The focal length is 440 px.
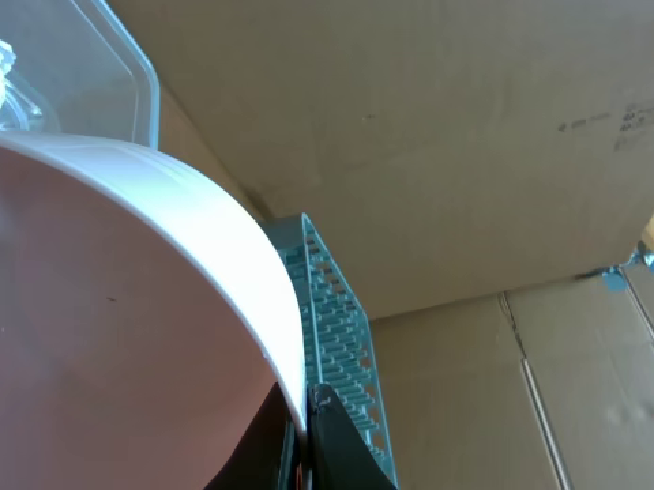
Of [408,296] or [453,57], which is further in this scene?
[408,296]

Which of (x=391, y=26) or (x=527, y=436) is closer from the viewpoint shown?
(x=391, y=26)

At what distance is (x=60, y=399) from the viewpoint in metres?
0.13

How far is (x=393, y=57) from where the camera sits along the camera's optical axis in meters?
0.59

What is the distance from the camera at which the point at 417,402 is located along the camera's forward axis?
1206 mm

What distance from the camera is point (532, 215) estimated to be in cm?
94.4

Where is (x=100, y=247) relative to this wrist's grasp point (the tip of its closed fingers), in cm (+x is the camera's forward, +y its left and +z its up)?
(2.4, 5.7, 3.3)

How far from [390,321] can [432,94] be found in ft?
2.74

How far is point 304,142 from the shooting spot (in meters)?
0.69

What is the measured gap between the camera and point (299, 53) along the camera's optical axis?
1.859 feet

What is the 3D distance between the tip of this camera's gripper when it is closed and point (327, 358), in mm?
798

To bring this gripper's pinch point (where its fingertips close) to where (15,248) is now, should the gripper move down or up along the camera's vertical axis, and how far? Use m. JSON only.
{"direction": "up", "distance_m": 0.033}

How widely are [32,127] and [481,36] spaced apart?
52.8cm

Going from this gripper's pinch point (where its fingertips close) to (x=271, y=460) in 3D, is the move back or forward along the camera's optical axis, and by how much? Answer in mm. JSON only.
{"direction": "back", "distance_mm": 34}

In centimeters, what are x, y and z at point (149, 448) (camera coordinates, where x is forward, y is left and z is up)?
(13.2, 5.5, -6.3)

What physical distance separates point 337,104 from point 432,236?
1.392 ft

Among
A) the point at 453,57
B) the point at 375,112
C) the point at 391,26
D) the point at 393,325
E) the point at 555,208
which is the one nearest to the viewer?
the point at 391,26

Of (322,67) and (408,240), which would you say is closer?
(322,67)

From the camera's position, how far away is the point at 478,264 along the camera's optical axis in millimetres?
1090

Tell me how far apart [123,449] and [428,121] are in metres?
0.65

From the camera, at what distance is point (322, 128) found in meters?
0.67

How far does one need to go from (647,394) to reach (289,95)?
109.5 cm

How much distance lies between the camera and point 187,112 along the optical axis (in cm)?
61.3

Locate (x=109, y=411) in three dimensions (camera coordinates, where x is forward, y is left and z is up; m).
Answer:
(0.135, 0.069, -0.053)

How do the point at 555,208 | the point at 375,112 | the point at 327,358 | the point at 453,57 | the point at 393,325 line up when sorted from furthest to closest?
the point at 393,325, the point at 555,208, the point at 327,358, the point at 375,112, the point at 453,57

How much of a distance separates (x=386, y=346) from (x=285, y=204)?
675 millimetres

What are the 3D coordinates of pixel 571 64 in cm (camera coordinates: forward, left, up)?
(63.8, -34.3, 25.4)
